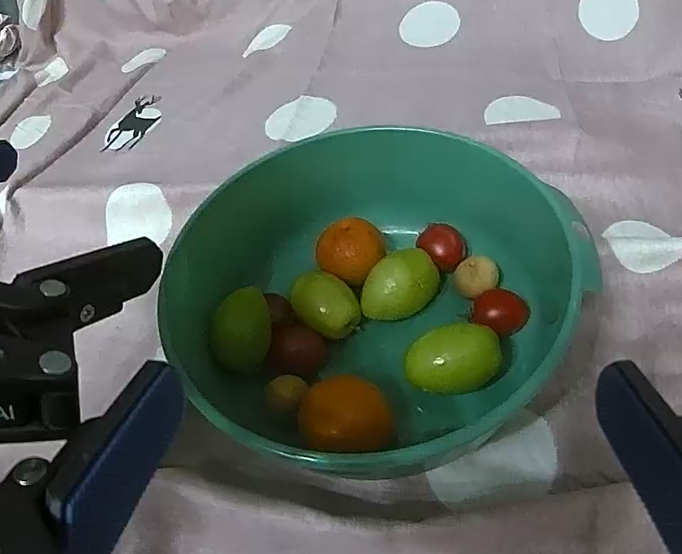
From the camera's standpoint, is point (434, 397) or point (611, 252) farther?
point (611, 252)

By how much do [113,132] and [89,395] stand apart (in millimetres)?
324

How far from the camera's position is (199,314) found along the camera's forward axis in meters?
0.27

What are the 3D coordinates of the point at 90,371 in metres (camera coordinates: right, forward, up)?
(-0.172, 0.305, -0.068)

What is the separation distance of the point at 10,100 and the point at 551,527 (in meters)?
0.81

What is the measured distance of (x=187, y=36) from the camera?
617 mm

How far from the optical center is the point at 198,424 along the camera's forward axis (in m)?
0.25

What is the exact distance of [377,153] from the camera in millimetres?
301

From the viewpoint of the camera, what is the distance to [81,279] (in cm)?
11.9

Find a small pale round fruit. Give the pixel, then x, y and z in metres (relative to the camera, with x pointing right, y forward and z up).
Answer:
[477,272], at (0.080, 0.281, 0.002)

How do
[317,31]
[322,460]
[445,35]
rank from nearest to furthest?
[322,460], [445,35], [317,31]

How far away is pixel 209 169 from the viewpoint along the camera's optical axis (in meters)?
0.42

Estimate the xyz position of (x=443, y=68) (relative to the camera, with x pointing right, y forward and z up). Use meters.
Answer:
(0.102, 0.462, 0.211)

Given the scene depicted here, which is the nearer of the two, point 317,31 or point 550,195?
point 550,195

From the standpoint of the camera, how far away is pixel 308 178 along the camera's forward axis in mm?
309

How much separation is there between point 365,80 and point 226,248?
0.27 metres

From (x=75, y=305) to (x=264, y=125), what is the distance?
36.8 centimetres

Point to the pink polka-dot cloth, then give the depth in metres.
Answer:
(554, 60), 0.438 metres

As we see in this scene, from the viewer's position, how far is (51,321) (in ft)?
0.34
